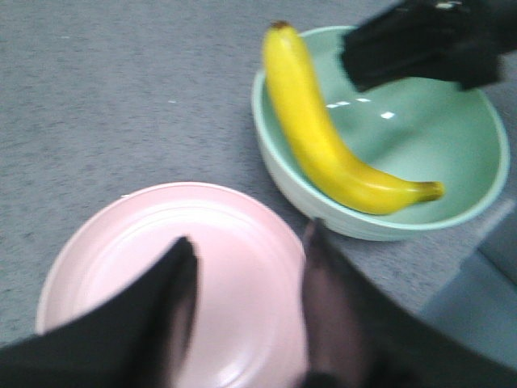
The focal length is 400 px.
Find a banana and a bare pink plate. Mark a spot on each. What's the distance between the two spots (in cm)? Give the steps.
Banana: at (356, 185), depth ≈ 32.6 cm
Bare pink plate: at (248, 337), depth ≈ 29.7 cm
Difference across the image ≈ 14.3 cm
Depth difference = 32.6 - 29.7 = 2.9 cm
Straight-line distance = √(difference across the image² + depth difference²) = √(14.3² + 2.9²) = 14.6 cm
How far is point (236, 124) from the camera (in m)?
0.41
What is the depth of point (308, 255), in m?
0.12
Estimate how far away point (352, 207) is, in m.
0.34
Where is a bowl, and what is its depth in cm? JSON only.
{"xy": [417, 128], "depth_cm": 37.9}
